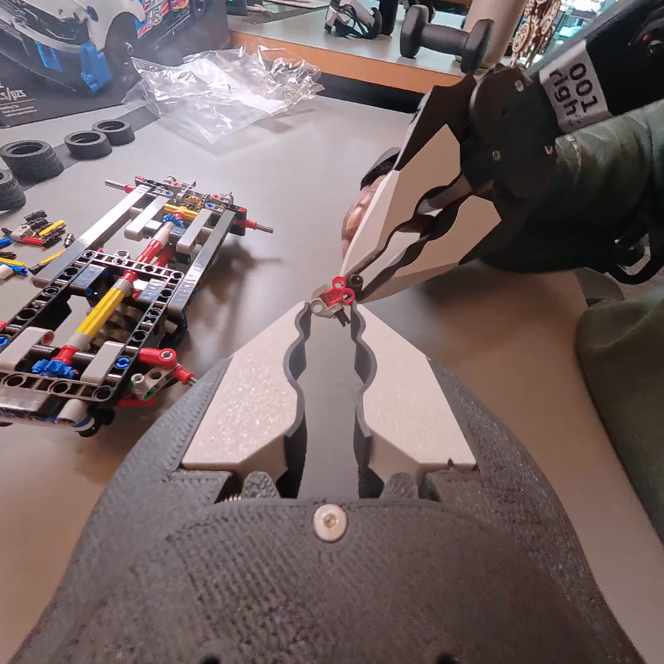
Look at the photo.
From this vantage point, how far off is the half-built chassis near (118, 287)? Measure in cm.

15.4 centimeters

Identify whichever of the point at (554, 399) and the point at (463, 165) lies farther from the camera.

The point at (554, 399)

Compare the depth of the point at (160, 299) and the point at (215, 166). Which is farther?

The point at (215, 166)

